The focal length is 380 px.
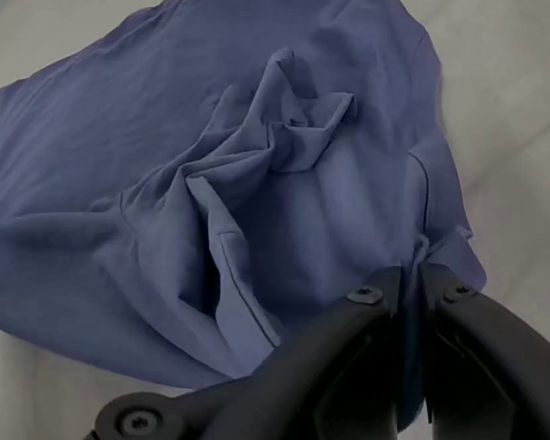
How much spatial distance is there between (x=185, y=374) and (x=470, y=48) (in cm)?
27.7

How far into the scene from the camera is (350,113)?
0.22 metres

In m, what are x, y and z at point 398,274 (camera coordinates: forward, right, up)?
(0.104, 0.034, -0.017)

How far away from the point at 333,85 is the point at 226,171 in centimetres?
9.1

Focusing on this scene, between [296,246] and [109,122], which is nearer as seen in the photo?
[296,246]

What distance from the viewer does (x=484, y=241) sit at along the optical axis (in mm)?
170

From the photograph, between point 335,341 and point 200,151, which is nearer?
point 335,341

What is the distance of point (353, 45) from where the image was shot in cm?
23.3

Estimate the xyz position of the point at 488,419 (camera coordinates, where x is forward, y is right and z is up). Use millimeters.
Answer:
(66, 39, -46)

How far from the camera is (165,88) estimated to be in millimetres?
308

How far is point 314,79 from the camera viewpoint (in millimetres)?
243

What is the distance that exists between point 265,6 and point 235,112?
0.346ft

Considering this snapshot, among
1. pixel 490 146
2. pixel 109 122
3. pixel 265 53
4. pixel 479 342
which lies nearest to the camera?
pixel 479 342

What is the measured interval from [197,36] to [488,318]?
1.051 feet

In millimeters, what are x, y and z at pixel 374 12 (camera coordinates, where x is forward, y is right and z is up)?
(225, 63, 142)

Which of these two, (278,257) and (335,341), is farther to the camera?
(278,257)

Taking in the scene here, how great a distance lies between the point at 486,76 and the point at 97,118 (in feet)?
1.11

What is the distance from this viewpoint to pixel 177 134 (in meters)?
0.28

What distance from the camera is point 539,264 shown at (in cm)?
15.3

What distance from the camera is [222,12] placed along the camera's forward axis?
303 mm

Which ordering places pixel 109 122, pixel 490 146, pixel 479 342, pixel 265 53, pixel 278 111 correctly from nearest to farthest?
1. pixel 479 342
2. pixel 490 146
3. pixel 278 111
4. pixel 265 53
5. pixel 109 122

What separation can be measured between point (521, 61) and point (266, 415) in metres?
0.25

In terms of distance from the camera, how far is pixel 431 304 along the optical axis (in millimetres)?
83
